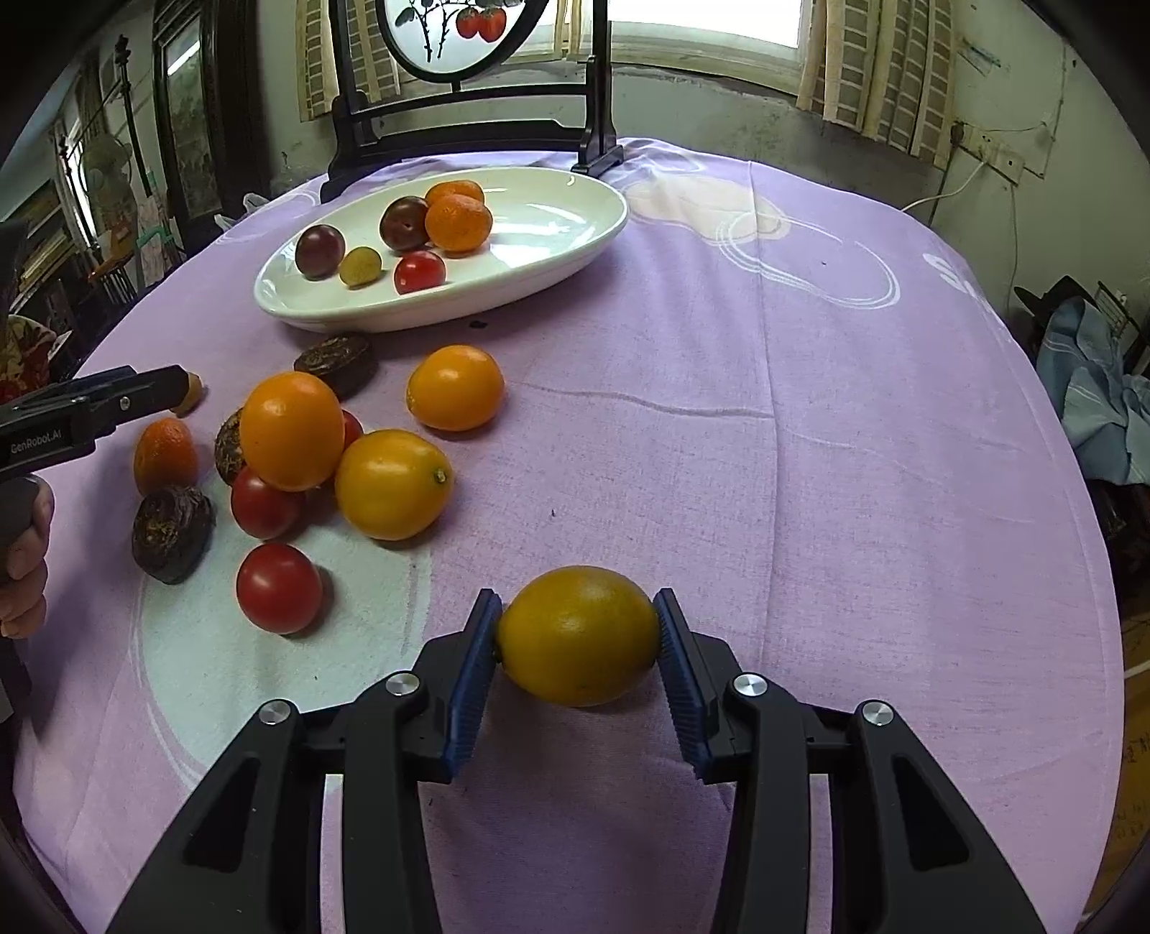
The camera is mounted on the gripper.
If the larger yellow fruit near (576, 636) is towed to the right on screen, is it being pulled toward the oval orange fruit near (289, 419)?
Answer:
No
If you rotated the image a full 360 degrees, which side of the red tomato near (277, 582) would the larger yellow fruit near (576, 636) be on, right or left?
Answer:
Right
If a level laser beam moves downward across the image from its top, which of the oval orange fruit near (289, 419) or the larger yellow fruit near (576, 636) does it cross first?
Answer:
The oval orange fruit
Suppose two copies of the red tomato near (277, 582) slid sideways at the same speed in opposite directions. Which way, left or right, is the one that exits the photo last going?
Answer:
Right
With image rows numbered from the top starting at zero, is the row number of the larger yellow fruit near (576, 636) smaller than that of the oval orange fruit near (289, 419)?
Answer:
No
